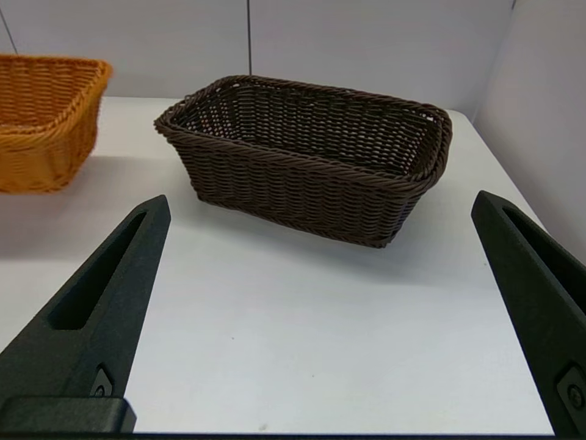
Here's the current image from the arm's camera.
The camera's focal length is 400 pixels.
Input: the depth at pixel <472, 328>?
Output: 31.7 cm
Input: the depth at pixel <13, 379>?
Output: 6.3 cm
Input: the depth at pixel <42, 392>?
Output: 6.1 cm
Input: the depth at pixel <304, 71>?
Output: 66.2 cm
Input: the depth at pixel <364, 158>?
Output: 49.9 cm
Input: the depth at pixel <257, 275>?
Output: 35.7 cm
